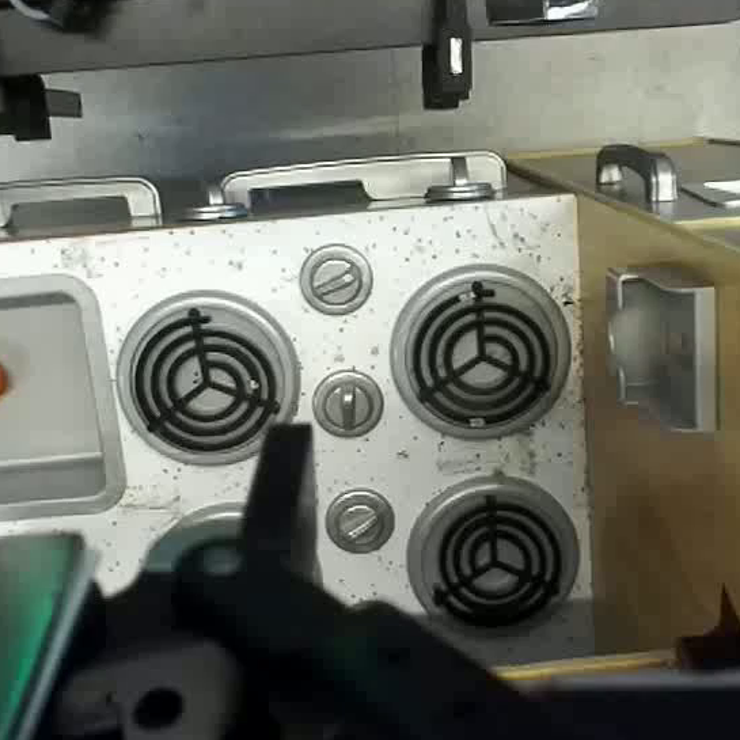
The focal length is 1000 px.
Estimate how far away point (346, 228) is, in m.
0.717
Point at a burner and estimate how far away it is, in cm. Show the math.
Position in the image: (207, 355)
Opposite edges: (145, 438), (267, 316)
Span in pixels = √((267 − 145)² + (438 − 316)²) = 173 px
Physical span ≈ 12.9 cm
Distance = focal length × physical span / span in pixels = 1000 × 12.9 / 173 = 74.6 cm
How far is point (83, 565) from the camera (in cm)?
11.2
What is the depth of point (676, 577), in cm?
55.7
